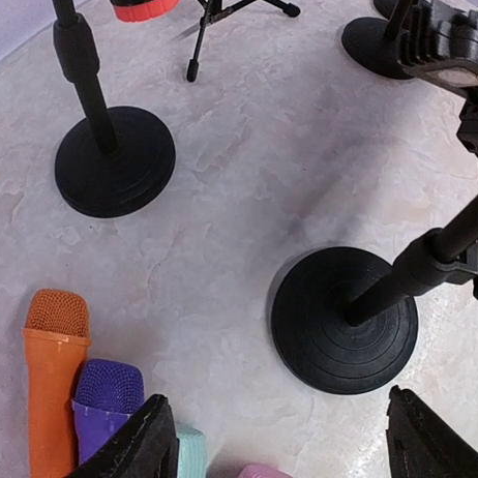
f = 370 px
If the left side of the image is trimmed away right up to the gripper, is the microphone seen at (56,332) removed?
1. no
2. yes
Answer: 2.
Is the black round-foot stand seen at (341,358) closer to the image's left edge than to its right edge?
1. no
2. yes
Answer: 1.
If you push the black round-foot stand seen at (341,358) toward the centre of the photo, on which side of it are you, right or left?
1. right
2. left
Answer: 1.
